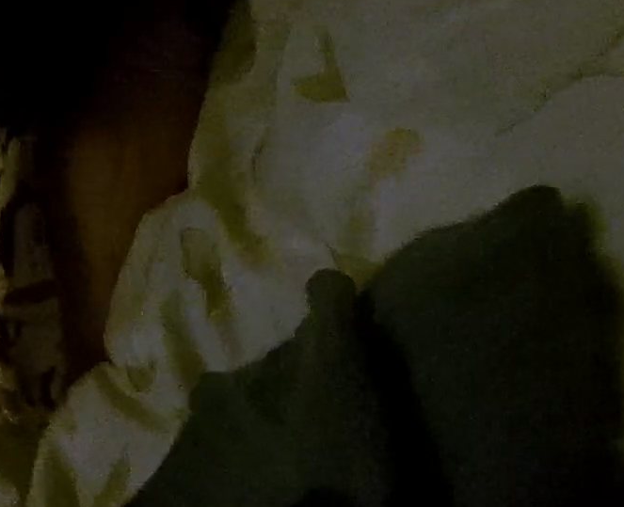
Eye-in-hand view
Query: Pixel (17, 440): how much farther than pixel (27, 150)? Give it in cm. A rough figure will do.
Result: 8 cm behind.
Query: Give me the range from the camera to pixel (125, 425). Give it in cm. A rough figure will do.
Result: Looks like 33 cm.
Query: Now find how far pixel (31, 261) is from pixel (125, 425). Give it in cm. A rough figure will do.
Result: Close to 11 cm.
